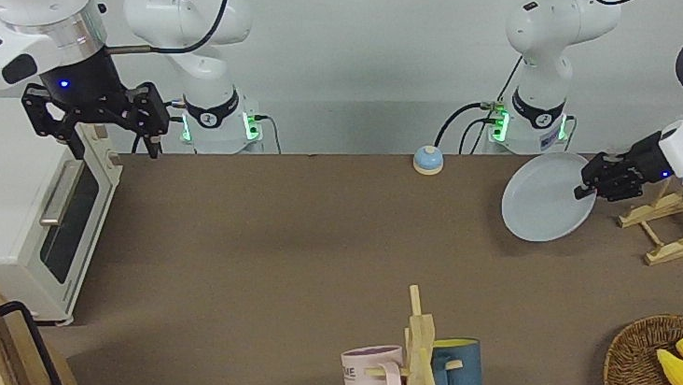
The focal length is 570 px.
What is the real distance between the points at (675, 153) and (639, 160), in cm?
8.1
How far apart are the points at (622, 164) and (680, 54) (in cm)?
18.3
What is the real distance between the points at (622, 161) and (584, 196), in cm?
10.9
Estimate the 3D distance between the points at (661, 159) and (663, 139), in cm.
6.4
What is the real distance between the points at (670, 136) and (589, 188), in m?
0.178
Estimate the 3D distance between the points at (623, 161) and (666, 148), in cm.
9.7
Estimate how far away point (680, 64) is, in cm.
85.6
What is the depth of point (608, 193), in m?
1.025
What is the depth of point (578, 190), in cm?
102.4
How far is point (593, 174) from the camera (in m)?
0.971
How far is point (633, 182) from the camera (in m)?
0.976
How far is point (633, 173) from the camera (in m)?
0.969
